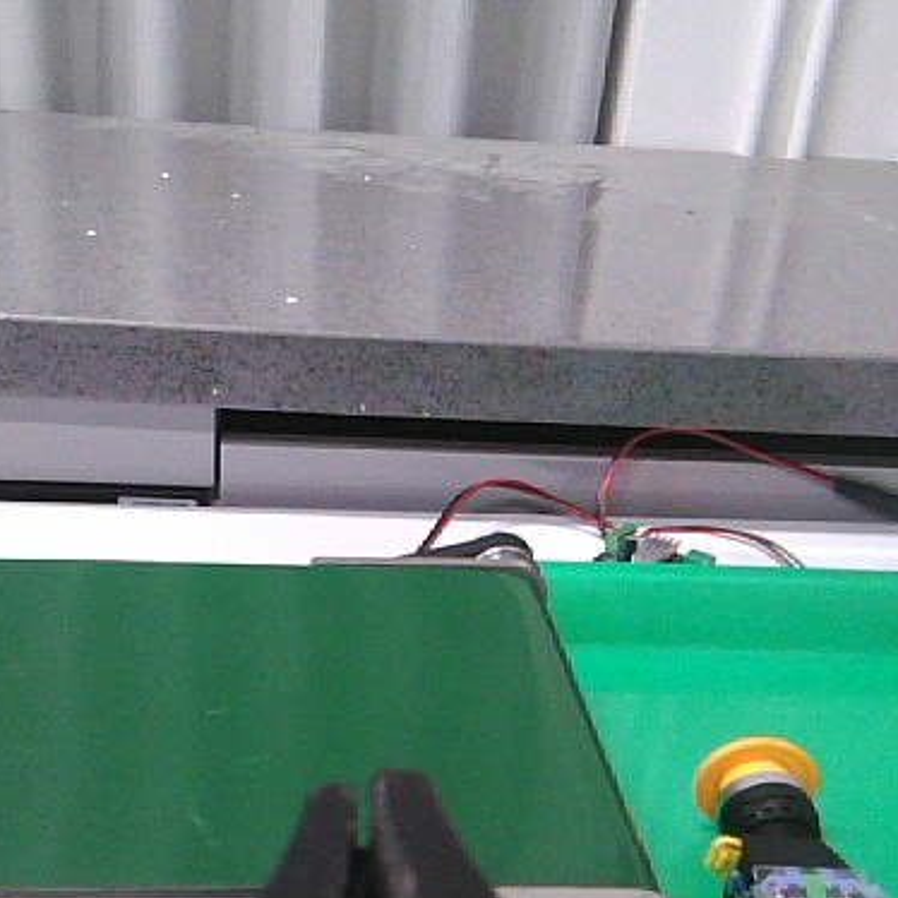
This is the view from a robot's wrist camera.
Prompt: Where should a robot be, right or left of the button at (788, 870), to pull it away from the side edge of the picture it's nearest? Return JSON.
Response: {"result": "left"}

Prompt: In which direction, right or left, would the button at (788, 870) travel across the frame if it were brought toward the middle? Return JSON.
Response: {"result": "left"}

